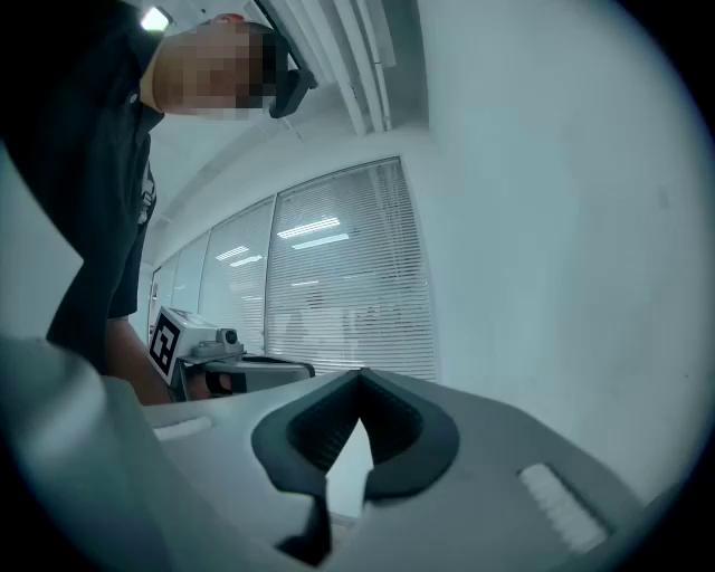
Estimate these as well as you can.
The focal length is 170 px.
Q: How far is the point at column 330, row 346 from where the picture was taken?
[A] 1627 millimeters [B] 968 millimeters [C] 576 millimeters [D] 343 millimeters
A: [B] 968 millimeters
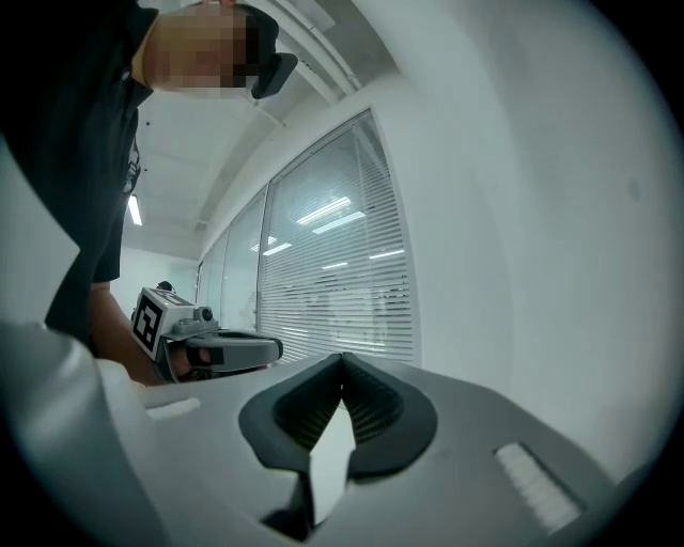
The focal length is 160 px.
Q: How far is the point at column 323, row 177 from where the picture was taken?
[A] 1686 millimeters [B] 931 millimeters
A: [B] 931 millimeters
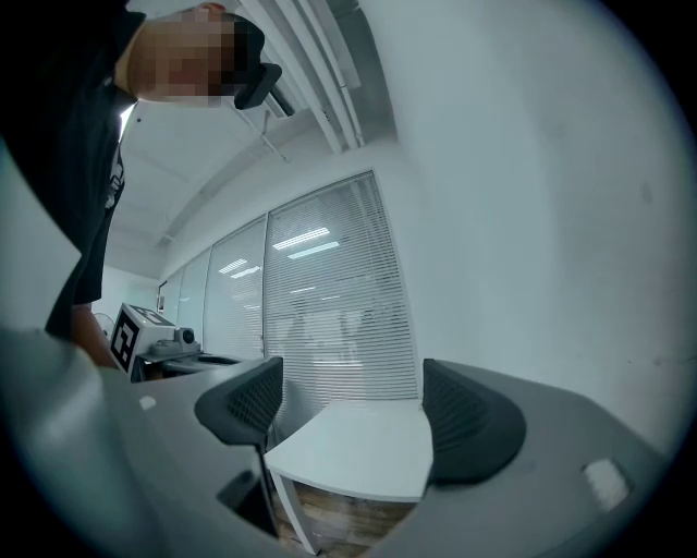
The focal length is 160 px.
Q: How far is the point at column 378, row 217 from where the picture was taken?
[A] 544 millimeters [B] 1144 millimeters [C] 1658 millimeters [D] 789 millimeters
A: [B] 1144 millimeters
